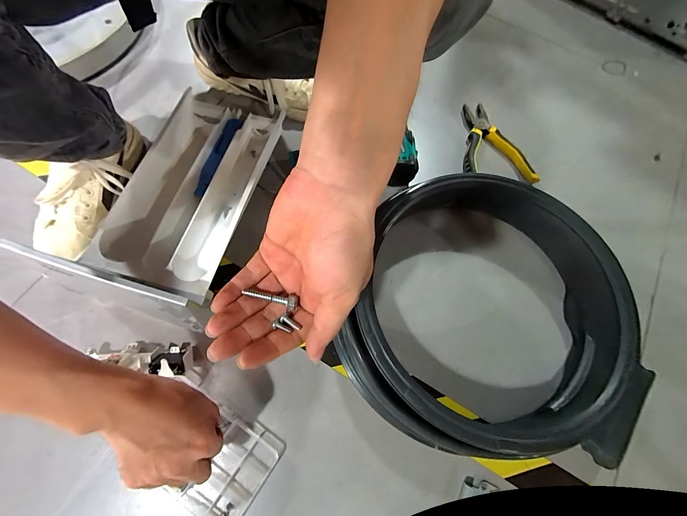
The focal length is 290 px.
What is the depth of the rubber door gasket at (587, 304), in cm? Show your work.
Edges: (333, 341), (641, 339)
Physical size ≈ 40.8 cm
Size in pixels = sqrt((641 - 333)^2 + (341 - 339)^2) = 308 px
Distance = focal length * physical size / size in pixels = 290 * 40.8 / 308 = 38.4 cm
